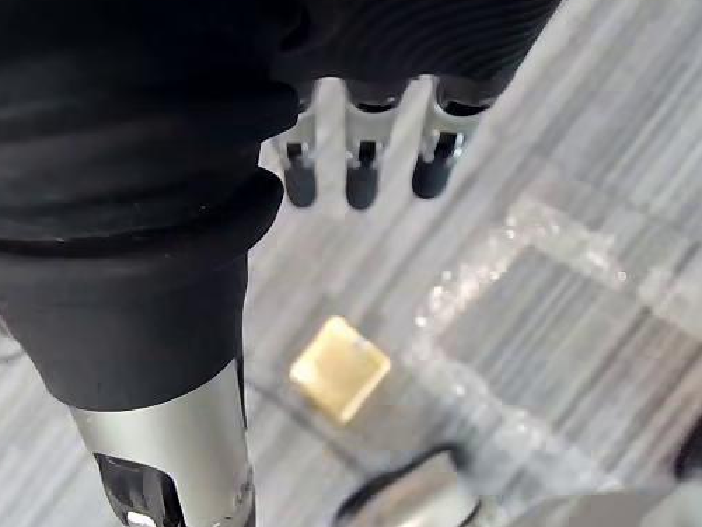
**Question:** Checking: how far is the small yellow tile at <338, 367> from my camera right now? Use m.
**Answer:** approx. 0.571 m

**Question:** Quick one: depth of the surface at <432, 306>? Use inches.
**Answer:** approx. 23.1 in

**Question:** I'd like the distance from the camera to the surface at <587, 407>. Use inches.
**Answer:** approx. 21.0 in

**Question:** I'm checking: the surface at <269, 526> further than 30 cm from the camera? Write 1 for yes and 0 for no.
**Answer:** 1

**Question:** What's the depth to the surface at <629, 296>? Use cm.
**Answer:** approx. 55.7 cm

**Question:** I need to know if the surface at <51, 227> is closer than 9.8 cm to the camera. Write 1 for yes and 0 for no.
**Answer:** 1

